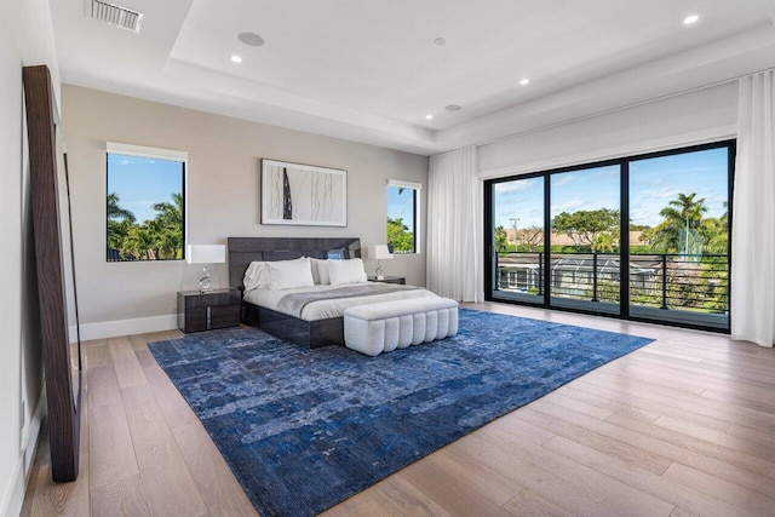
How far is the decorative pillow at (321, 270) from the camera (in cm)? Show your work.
Edge pixels: (319, 259), (321, 284)
True size ≈ 36.5 cm
Size in pixels = √((321 − 319)² + (284 − 259)²) = 25 px
Focal length ≈ 400 px
Distance = focal length × true size ÷ size in pixels = 400 × 36.5 ÷ 25 = 584.0 cm
